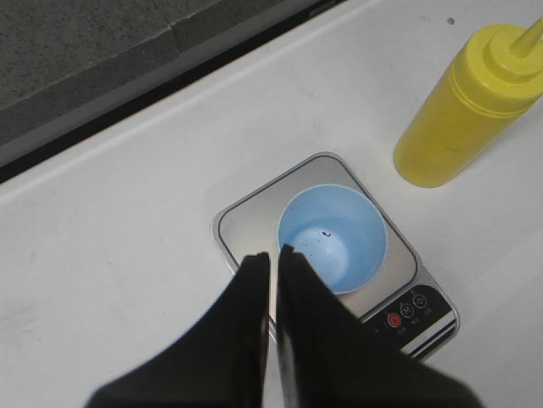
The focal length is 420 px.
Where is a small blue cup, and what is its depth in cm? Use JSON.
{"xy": [331, 223], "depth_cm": 34.0}
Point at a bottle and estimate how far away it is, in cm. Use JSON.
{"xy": [490, 82], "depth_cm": 27.1}
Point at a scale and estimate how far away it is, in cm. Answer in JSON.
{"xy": [402, 305], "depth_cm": 35.8}
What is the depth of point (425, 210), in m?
0.412
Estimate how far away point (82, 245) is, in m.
0.396
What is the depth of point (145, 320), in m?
0.372
